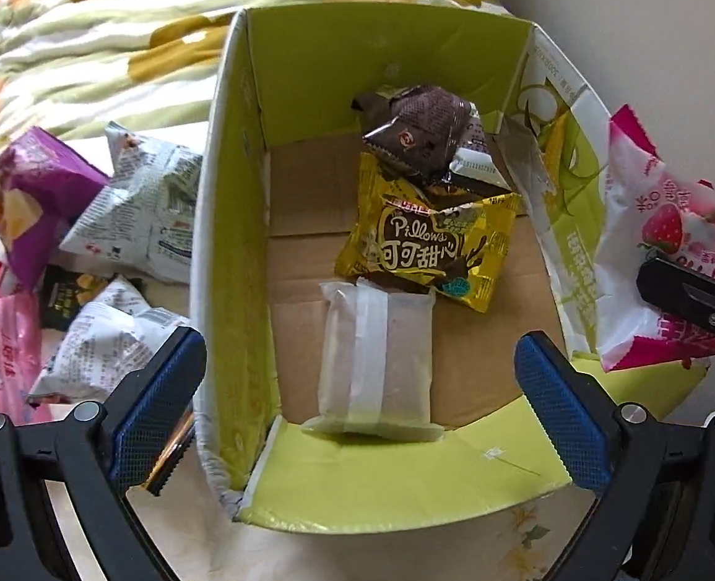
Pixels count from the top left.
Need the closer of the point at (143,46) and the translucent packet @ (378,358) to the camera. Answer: The translucent packet @ (378,358)
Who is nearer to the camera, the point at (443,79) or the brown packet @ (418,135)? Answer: The brown packet @ (418,135)
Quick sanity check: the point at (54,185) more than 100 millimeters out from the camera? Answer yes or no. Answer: Yes
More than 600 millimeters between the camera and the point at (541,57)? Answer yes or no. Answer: No
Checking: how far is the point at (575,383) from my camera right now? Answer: 86 millimeters
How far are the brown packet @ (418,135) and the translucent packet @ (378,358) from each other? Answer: 153 millimeters
